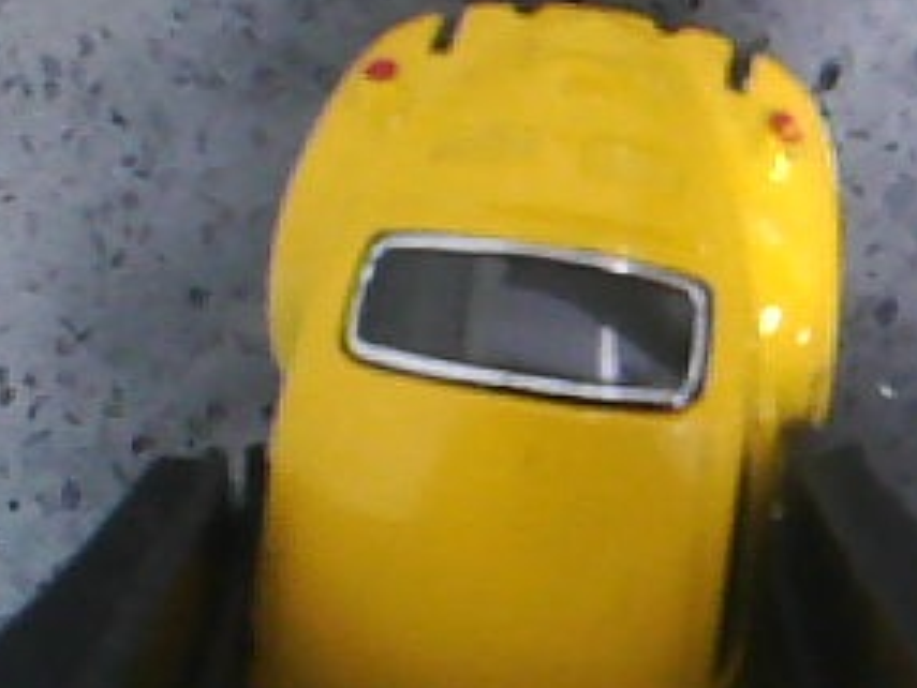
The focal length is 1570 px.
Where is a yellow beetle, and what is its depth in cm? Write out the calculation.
Pixel: (558, 255)
Endpoints: (267, 510), (748, 556)
Size in the image = √((748 − 267)² + (556 − 510)²) = 483 px
True size ≈ 3.5 cm
Depth = focal length × true size ÷ size in the image = 1570 × 3.5 ÷ 483 = 11.4 cm
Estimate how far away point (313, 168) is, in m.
0.125
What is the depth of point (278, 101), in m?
0.149
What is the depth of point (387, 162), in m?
0.120
